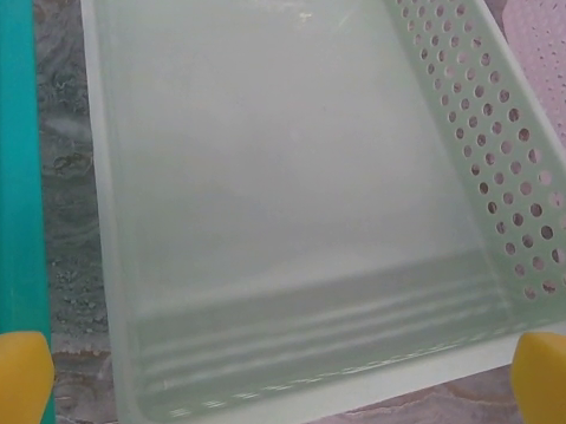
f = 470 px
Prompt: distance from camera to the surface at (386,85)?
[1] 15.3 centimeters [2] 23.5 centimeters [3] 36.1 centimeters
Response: 3

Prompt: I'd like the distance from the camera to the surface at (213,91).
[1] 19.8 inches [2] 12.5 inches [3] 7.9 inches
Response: 2

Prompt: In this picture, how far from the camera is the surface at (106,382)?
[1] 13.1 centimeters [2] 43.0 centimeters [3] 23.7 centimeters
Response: 3

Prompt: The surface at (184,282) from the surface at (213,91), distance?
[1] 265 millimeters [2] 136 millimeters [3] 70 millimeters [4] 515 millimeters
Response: 2

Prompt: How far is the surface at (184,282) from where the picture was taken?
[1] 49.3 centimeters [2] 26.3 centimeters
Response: 2

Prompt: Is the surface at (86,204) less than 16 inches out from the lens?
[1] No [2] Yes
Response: 2

